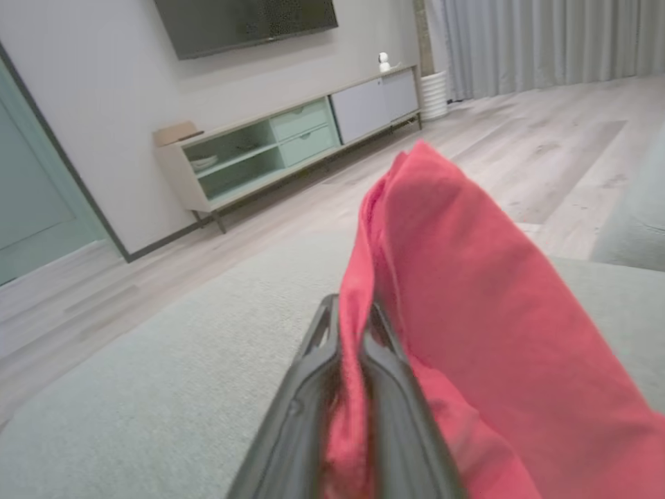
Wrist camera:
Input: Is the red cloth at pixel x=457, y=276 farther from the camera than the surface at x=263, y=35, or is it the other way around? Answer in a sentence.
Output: The surface at x=263, y=35 is the more distant one.
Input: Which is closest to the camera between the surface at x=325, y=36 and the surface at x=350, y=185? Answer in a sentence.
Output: The surface at x=350, y=185 is in front.
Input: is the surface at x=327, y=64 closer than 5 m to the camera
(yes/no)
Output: Yes.
